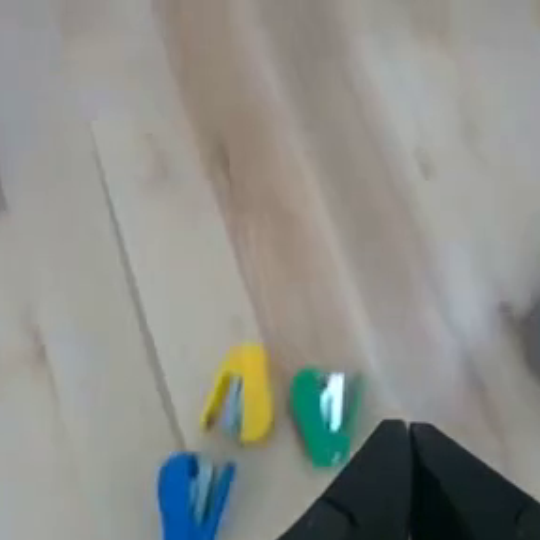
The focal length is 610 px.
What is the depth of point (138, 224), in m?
0.27
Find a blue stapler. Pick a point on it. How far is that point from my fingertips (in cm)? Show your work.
Where the fingertips would meet: pixel (411, 445), depth ≈ 10.9 cm
Blue stapler: pixel (192, 478), depth ≈ 23.3 cm
Ahead = object depth − fingertip depth = 23.3 − 10.9 = 12.4 cm
Right of the fingertips ≈ -7.1 cm
Down from the fingertips ≈ 3.4 cm
Total distance = √(ahead² + right² + down²) = √(12.4² + (-7.1)² + 3.4²) = 14.7 cm
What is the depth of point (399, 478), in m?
0.08
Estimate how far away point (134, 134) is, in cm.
27.9
